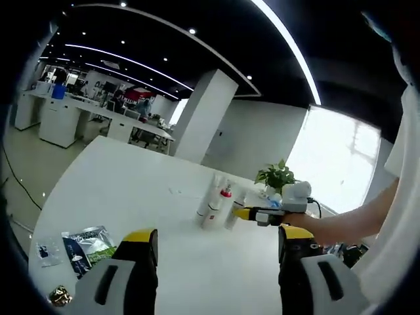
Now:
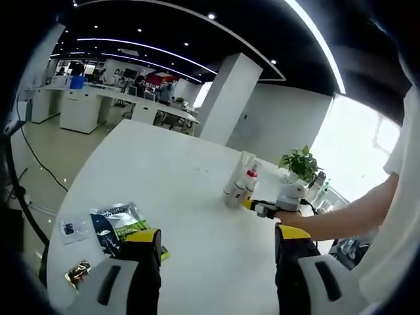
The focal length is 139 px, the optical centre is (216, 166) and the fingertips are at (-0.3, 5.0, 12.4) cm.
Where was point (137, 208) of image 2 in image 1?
[107, 232]
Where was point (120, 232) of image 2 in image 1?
[92, 258]
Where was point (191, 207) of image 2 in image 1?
[164, 230]
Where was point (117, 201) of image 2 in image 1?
[88, 225]
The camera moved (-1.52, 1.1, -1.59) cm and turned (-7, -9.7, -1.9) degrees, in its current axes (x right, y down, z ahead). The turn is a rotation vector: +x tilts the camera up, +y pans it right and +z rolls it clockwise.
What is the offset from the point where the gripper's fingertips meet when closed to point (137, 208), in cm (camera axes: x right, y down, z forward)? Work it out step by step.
Match in image 1: (107, 232)
Lens distortion: too large to triangulate
Depth by eye ~ 27.1 cm
Right of the camera ~ -18.0 cm
Down from the camera ~ 9.6 cm
From the fingertips = (right, down, depth) - fingertips = (-18.0, 9.6, 27.1) - (-0.3, 5.0, 12.4) = (-17.7, 4.6, 14.7) cm
Between the fingers? no
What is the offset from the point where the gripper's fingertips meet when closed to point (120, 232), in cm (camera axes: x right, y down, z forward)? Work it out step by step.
Match in image 1: (92, 258)
Lens distortion: too large to triangulate
Depth by eye ~ 19.4 cm
Right of the camera ~ -18.1 cm
Down from the camera ~ 12.5 cm
From the fingertips = (right, down, depth) - fingertips = (-18.1, 12.5, 19.4) - (-0.3, 5.0, 12.4) = (-17.8, 7.5, 7.0) cm
Between the fingers? no
